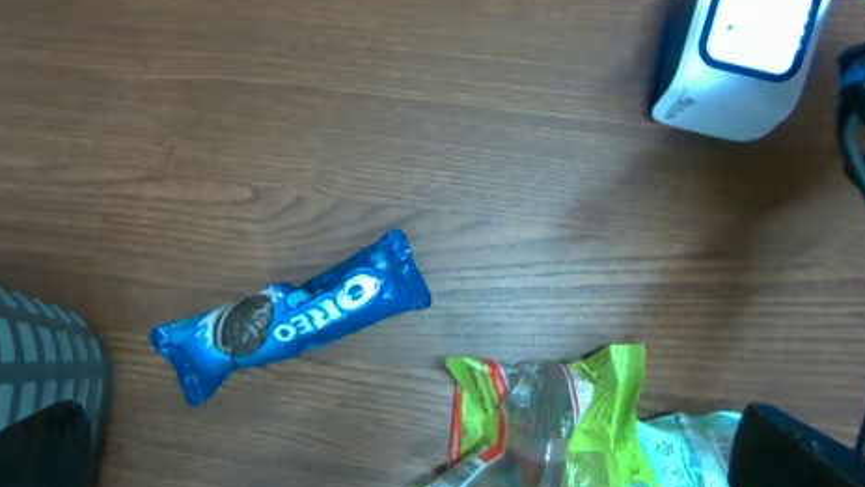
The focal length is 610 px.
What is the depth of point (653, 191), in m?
0.48
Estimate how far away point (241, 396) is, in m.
0.45
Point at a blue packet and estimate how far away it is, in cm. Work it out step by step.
Position in the image: (291, 318)
Edges: (174, 367), (414, 264)
Size in pixels = sqrt((414 - 174)**2 + (367 - 264)**2) = 261 px
Real size ~ 18.2 cm
Depth = focal length * real size / size in pixels = 610 * 18.2 / 261 = 42.5 cm
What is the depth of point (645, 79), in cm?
49.6
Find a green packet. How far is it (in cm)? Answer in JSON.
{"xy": [597, 480], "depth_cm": 40.4}
